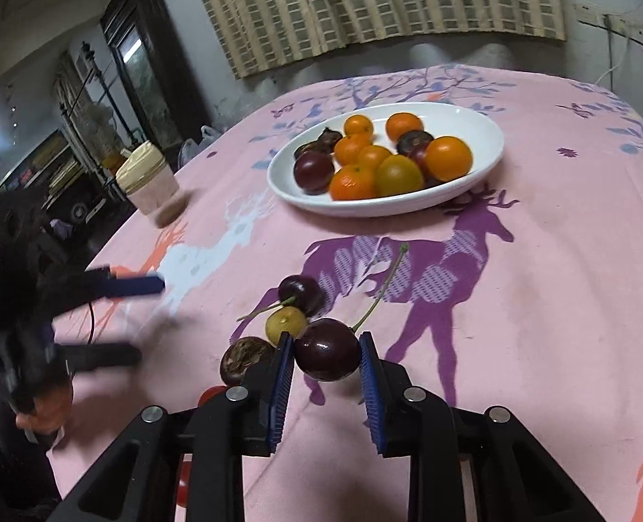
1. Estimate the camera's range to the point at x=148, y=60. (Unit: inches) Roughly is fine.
Maybe 43 in.
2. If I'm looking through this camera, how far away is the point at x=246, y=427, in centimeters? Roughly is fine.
I'd say 7 cm.
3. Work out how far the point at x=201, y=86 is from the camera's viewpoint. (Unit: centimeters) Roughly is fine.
137 cm.
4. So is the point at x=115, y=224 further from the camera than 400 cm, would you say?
no
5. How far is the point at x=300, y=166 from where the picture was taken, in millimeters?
Roughly 267 mm.
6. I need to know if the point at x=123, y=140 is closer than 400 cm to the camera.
yes
